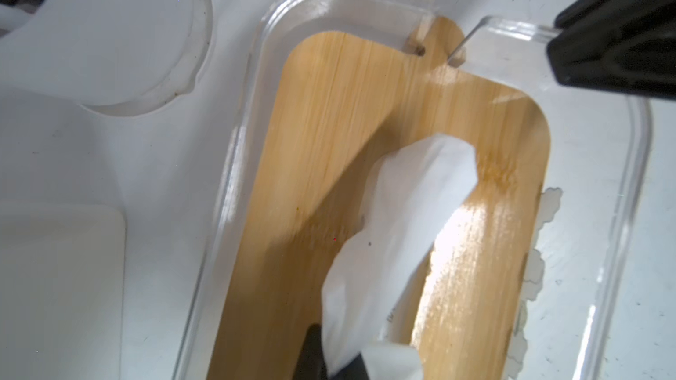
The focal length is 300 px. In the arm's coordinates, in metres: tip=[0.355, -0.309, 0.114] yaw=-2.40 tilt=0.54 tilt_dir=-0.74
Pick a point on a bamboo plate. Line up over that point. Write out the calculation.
Bamboo plate: at (364, 97)
Where the gripper would land: (334, 337)
Error right in the picture ≈ 0.012 m
Error up in the picture ≈ 0.076 m
Picture right, in the arm's axes = (cos(yaw), sin(yaw)) = (cos(-2.40), sin(-2.40)) = (-0.737, -0.675)
Picture up, in the arm's axes = (-sin(yaw), cos(yaw)) = (0.675, -0.737)
Move = error right × picture right + error up × picture up = 0.012 × (-0.737, -0.675) + 0.076 × (0.675, -0.737) = (0.042, -0.064) m
New position = tip + move = (0.355, -0.309) + (0.042, -0.064) = (0.397, -0.373) m
Length of the move = √(0.042² + (-0.064)²) = 0.077 m
Lined up already (within 0.02 m)? 0.077 ≥ 0.02, so no
